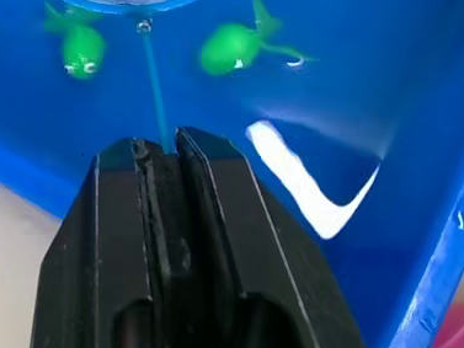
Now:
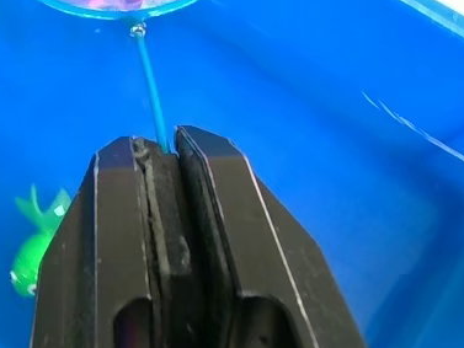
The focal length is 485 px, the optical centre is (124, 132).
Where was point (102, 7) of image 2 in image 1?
moved
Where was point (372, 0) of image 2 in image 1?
out of view
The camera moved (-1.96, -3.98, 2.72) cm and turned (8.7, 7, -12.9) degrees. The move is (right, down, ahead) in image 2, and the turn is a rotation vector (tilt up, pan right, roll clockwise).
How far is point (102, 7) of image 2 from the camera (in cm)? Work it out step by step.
Same point in image 1: it moved, so can't triangulate
Depth ≈ 19.0 cm
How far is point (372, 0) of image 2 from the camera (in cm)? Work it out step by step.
Same point in image 1: out of view, so can't triangulate
Depth ≈ 19.7 cm
